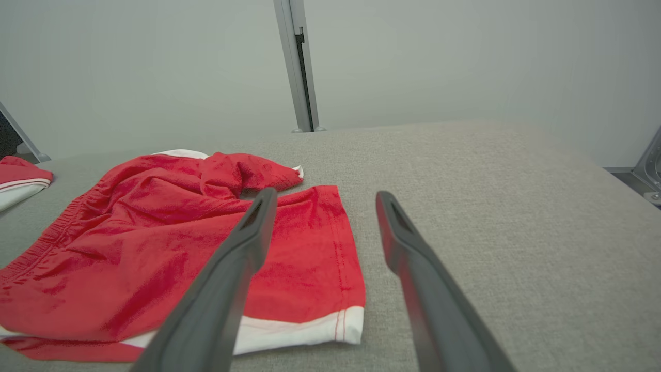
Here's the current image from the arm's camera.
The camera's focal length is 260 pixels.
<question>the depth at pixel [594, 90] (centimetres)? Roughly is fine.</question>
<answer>Approximately 62 centimetres.</answer>
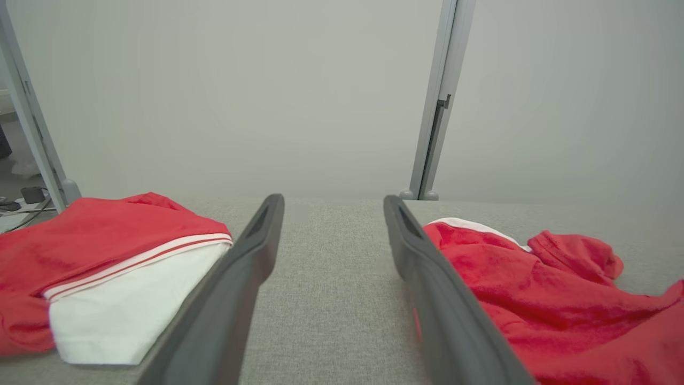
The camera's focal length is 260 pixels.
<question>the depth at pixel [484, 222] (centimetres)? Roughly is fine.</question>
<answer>Approximately 38 centimetres.</answer>
